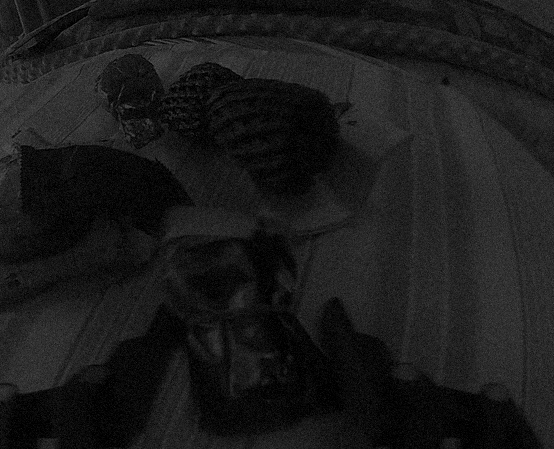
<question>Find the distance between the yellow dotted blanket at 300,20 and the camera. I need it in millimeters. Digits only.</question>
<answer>312</answer>
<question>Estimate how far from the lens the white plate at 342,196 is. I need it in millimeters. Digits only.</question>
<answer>149</answer>
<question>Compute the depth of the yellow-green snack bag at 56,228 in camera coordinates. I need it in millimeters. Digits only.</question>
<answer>111</answer>
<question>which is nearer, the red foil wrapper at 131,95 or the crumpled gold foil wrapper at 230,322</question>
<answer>crumpled gold foil wrapper</answer>
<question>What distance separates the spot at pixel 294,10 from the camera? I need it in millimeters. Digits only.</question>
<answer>309</answer>
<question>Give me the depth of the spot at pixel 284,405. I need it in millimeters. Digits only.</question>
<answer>92</answer>
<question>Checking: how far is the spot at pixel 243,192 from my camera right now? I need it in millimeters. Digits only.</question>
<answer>167</answer>
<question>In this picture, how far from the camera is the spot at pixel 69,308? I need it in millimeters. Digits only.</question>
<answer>124</answer>
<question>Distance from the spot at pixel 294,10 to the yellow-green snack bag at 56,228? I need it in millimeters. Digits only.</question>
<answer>332</answer>
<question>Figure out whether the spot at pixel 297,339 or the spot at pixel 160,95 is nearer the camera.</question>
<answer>spot at pixel 297,339</answer>
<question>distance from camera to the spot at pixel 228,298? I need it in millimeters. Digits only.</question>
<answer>104</answer>
